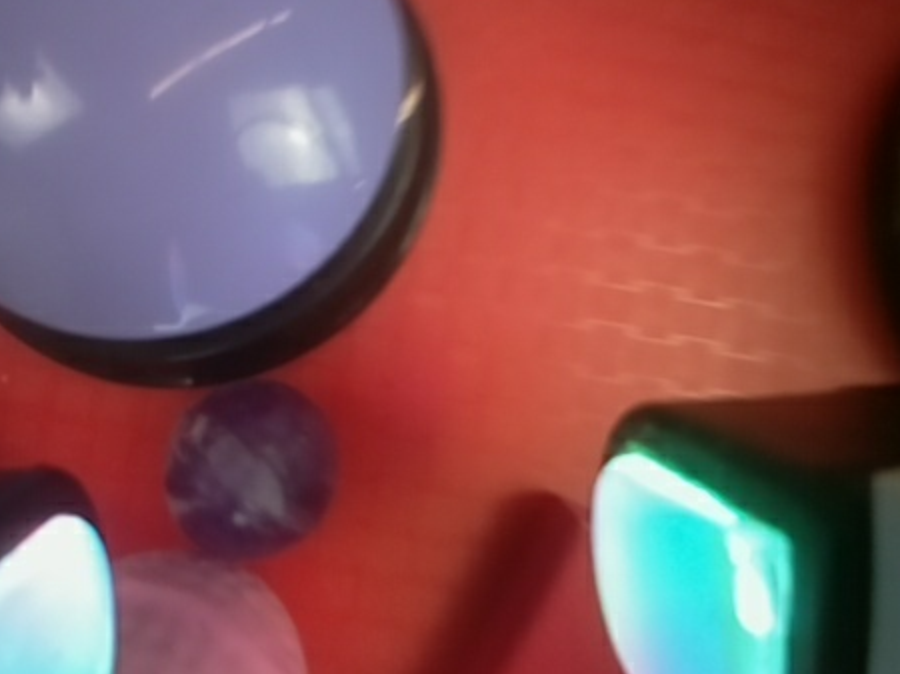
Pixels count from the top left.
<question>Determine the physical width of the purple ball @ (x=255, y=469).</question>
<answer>2.3 cm.</answer>
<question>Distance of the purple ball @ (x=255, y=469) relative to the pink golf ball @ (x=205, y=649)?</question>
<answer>2.3 cm.</answer>
